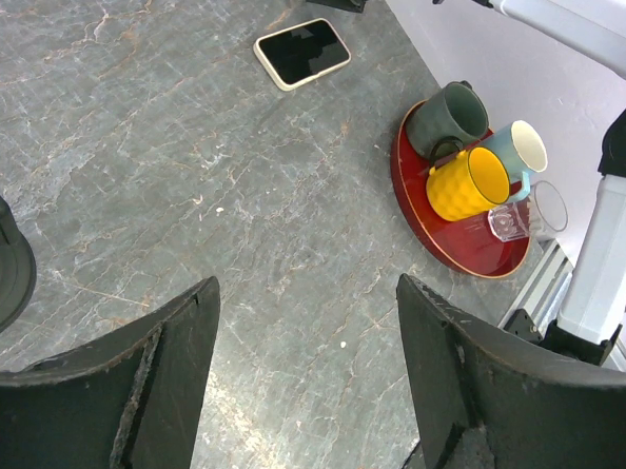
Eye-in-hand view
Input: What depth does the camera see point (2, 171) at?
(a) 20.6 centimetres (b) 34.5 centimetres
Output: (b)
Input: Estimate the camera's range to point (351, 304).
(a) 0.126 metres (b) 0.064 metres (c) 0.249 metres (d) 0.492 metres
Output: (d)
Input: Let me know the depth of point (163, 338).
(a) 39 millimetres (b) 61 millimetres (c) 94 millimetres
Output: (c)
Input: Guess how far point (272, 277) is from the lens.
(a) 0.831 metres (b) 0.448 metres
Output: (b)
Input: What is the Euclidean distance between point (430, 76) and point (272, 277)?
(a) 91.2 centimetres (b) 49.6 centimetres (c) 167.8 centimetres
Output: (b)
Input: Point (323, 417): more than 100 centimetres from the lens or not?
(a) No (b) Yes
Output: (a)
